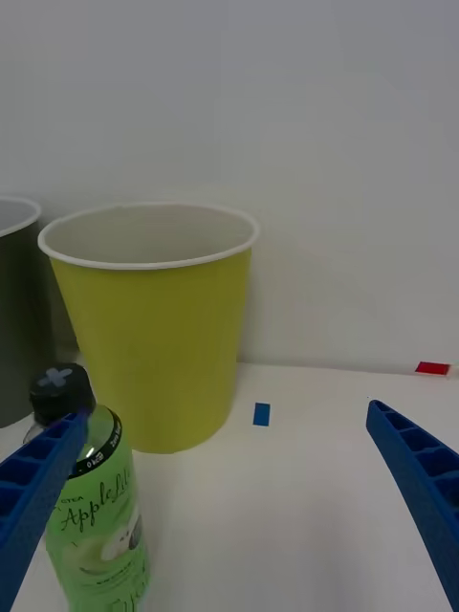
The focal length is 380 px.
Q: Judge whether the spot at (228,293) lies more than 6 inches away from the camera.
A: Yes.
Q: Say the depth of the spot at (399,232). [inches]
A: Around 17.8 inches.
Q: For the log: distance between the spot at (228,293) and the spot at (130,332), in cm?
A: Around 9.0 centimeters.
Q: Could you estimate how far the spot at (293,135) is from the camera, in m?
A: Around 0.410 meters.
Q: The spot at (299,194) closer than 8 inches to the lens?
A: No.
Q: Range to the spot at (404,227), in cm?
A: Around 44.7 centimeters.
